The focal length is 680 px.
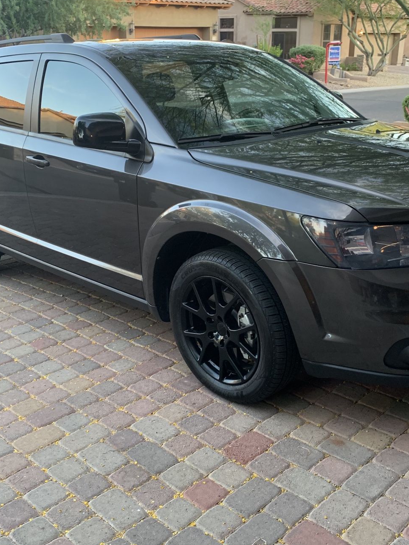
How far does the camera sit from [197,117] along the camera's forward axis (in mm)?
3856

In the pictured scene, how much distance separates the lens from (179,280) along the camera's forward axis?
363 centimetres

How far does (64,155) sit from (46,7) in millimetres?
24574

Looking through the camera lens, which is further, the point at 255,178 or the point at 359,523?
the point at 255,178

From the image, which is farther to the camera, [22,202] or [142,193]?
[22,202]

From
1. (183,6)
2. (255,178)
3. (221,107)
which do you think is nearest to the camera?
(255,178)

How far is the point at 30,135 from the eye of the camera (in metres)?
4.59

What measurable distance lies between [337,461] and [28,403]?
1.70 meters

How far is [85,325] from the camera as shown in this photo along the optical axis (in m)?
4.71

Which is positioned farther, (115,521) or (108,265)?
(108,265)

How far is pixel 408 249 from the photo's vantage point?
2915 mm

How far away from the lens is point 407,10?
1167 centimetres

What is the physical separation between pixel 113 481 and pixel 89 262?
1672 millimetres

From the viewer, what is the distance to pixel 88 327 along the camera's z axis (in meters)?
4.66

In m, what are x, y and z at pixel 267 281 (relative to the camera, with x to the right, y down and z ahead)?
(0.30, 0.04, 3.25)

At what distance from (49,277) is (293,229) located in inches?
128

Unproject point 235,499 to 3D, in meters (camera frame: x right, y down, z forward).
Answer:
(0.13, 0.96, 2.84)

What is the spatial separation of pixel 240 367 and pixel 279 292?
0.60 m

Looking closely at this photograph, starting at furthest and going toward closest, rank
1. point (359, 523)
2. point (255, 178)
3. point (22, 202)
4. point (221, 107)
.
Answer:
point (22, 202) → point (221, 107) → point (255, 178) → point (359, 523)

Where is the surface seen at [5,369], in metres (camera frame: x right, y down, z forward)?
(-1.21, 0.59, 4.10)

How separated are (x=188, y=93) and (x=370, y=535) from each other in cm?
257

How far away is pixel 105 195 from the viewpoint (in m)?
4.00

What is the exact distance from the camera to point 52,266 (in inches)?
186
